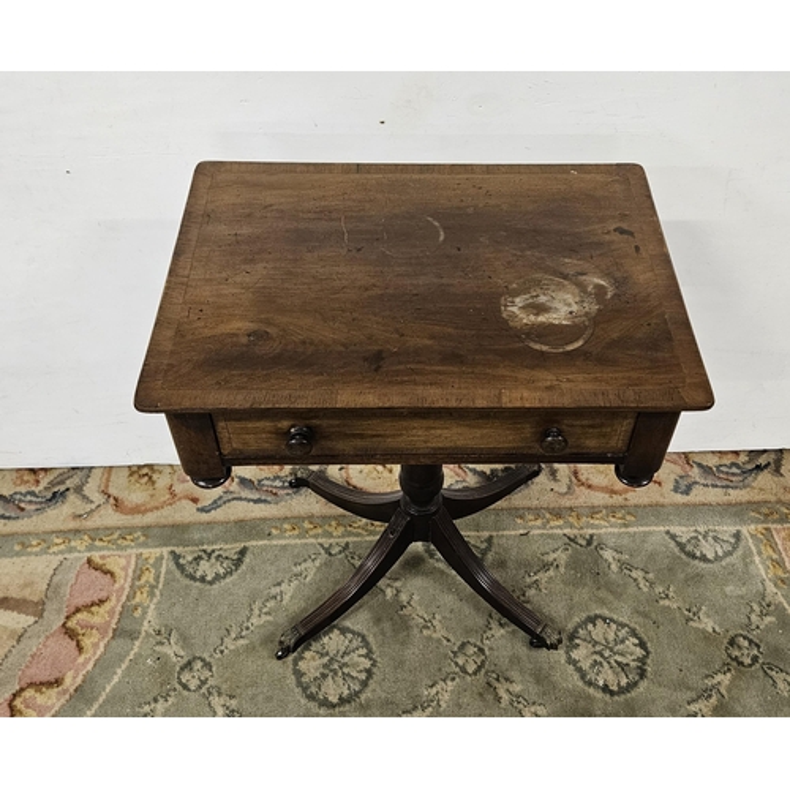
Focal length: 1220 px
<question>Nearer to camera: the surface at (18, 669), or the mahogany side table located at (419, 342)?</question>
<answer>the mahogany side table located at (419, 342)</answer>
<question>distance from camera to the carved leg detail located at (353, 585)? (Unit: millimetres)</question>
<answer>about 1767 millimetres</answer>
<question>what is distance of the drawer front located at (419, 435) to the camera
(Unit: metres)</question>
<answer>about 1.341 metres</answer>
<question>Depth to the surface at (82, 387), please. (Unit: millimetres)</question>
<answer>about 1893 millimetres</answer>
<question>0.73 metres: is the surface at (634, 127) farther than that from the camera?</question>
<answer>yes</answer>
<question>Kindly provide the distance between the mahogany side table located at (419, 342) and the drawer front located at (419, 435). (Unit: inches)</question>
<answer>about 4.0 inches</answer>
